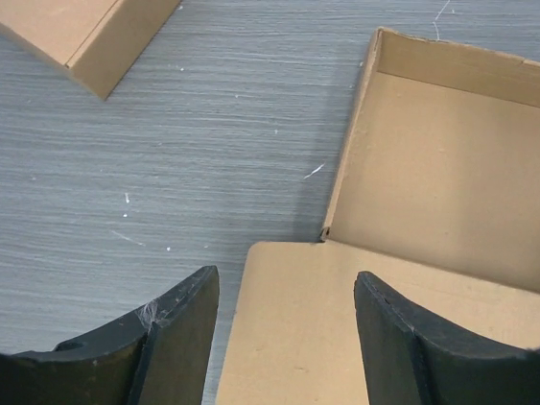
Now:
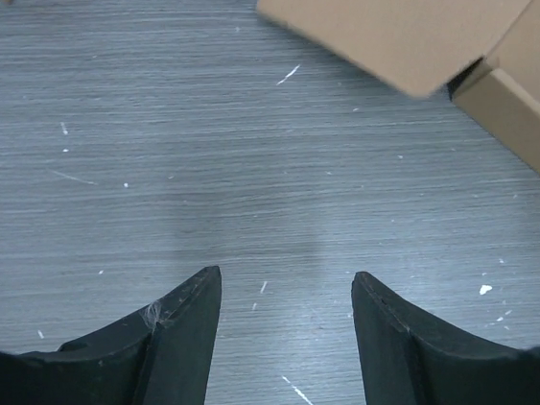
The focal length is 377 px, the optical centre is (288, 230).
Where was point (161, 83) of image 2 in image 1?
[209, 168]
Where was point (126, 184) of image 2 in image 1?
[168, 248]
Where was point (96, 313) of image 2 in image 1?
hidden
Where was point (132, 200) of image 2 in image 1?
[172, 262]
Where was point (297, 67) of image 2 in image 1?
[322, 166]
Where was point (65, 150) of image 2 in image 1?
[125, 215]
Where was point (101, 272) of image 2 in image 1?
hidden
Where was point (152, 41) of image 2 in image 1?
[207, 136]
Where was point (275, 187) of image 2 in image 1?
hidden
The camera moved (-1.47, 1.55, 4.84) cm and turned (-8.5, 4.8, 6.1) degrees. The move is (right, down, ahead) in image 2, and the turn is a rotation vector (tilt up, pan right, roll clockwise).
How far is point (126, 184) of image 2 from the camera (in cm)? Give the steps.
Same point in image 1: (168, 248)
Lens distortion: small
Without the rotation = (168, 248) rotated by (8.5, -4.8, -6.1) degrees = (132, 207)
Parallax in y = 207 - 184 = 23 px
Pixels from centre = 207 - 230 = -23 px
Depth = (focal length · move down - pixels from centre · move ahead) / parallax = (377 · 1.55 - (-23) · 4.84) / 23 = (584.35 - (-111.32)) / 23 = 695.67 / 23 = 30.2 cm
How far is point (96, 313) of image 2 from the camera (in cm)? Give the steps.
Same point in image 1: hidden, so can't triangulate
Estimated depth ≈ 30.1 cm
